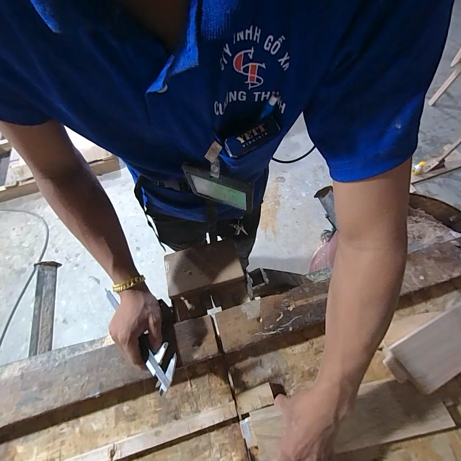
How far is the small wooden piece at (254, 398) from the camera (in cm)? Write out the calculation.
Edge pixels: (237, 405), (272, 391)
Real size ≈ 6.3 cm
Apparent size = √((272 − 237)² + (405 − 391)²) = 38 px
Focal length ≈ 230 px
Depth = focal length × real size / apparent size = 230 × 6.3 / 38 = 38.1 cm
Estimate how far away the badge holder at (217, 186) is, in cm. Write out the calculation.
Edge pixels: (183, 173), (252, 196)
Real size ≈ 10.3 cm
Apparent size = √((252 − 183)² + (196 − 173)²) = 73 px
Depth = focal length × real size / apparent size = 230 × 10.3 / 73 = 32.5 cm
